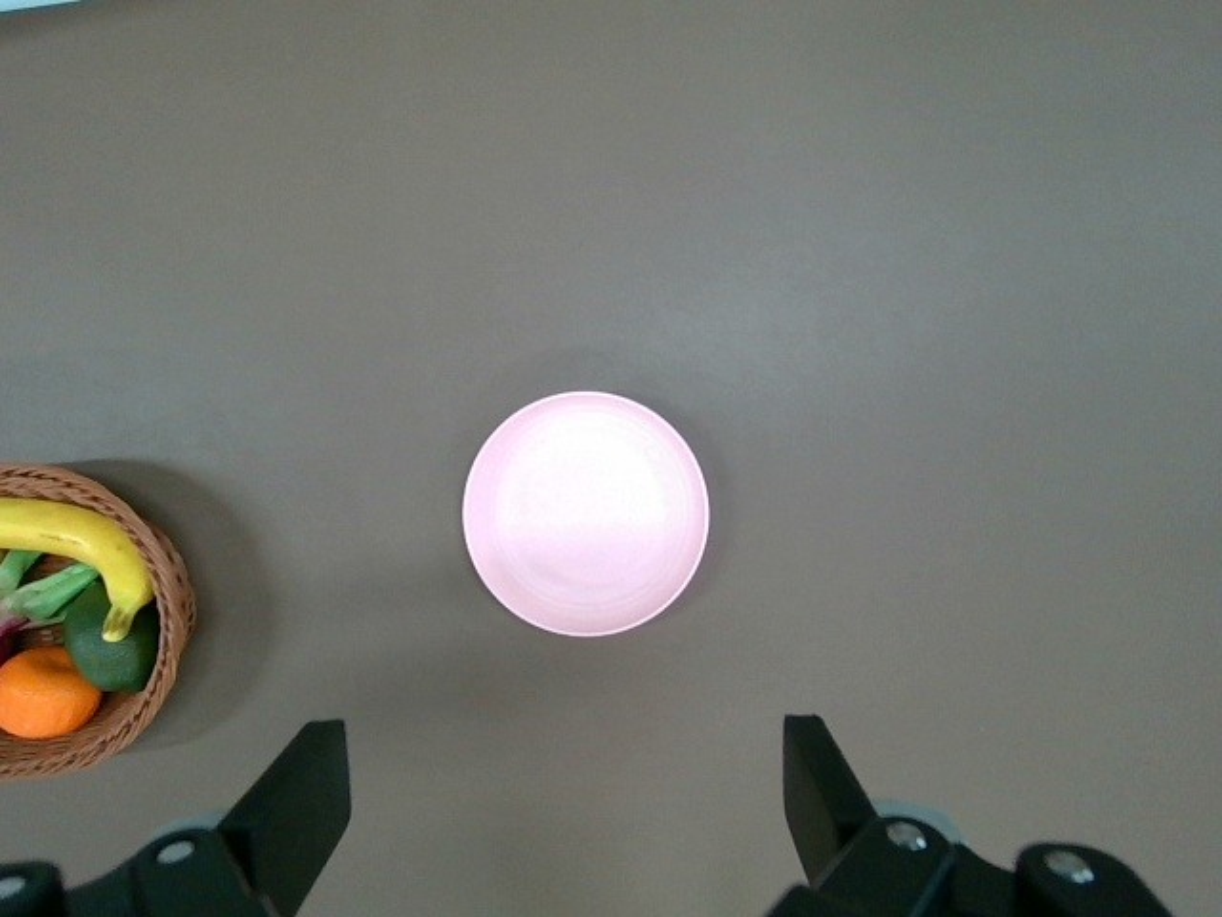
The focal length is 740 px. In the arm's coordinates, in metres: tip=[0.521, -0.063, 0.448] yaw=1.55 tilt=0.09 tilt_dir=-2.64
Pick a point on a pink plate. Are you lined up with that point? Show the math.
Pink plate: pixel (587, 497)
Spot straight below the gripper: (622, 514)
Gap right in the image ≈ -0.028 m
Gap up in the image ≈ 0.014 m
Image right, in the arm's axes = (cos(yaw), sin(yaw)) = (cos(1.55), sin(1.55)) = (0.021, 1.000)
Image up, in the arm's axes = (-sin(yaw), cos(yaw)) = (-1.000, 0.021)
Move = gap right × image right + gap up × image up = -0.028 × (0.021, 1.000) + 0.014 × (-1.000, 0.021) = (-0.015, -0.028) m
New position = tip + move = (0.521, -0.063) + (-0.015, -0.028) = (0.506, -0.091) m
Length of the move = √((-0.015)² + (-0.028)²) = 0.032 m
Lined up (within 0.02 m)? 0.032 ≥ 0.02, so no
